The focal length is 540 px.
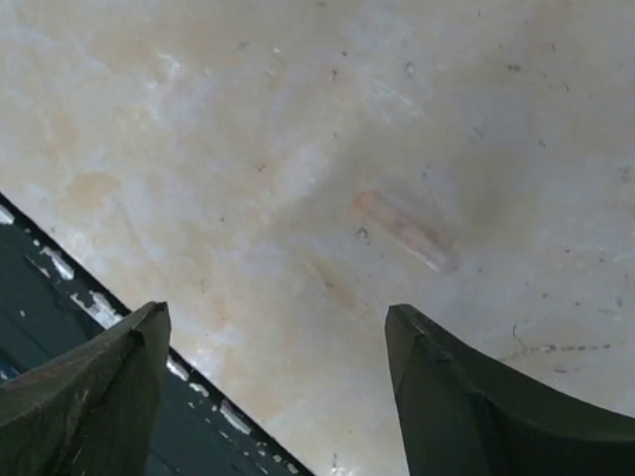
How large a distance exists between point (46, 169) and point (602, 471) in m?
0.206

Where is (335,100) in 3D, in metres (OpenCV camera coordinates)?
(0.005, -0.042, 0.168)

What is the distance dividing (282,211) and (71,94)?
89mm

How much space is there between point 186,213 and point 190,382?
0.067m

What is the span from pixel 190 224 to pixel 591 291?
5.16 inches

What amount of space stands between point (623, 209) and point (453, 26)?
0.070 meters

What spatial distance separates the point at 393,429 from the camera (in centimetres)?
19.0

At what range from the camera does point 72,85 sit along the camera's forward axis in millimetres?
191

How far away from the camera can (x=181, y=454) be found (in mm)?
217

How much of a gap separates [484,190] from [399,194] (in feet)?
0.083

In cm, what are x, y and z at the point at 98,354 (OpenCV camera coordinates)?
(-4.2, 2.2, 10.2)

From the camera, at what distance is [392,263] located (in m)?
0.176

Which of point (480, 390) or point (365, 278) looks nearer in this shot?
point (480, 390)

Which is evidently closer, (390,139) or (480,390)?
(480,390)

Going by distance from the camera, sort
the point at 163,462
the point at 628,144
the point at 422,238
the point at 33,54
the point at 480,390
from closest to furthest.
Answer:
the point at 480,390 → the point at 628,144 → the point at 422,238 → the point at 33,54 → the point at 163,462

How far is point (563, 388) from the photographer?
0.171m

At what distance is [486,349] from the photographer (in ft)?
0.572

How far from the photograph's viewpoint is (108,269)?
207 millimetres

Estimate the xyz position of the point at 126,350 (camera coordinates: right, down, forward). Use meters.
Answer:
(-0.040, 0.023, 0.111)

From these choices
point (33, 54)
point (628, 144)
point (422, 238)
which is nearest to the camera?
point (628, 144)

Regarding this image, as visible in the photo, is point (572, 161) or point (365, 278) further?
point (365, 278)

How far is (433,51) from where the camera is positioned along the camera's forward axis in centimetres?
15.7

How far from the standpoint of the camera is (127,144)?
0.191m
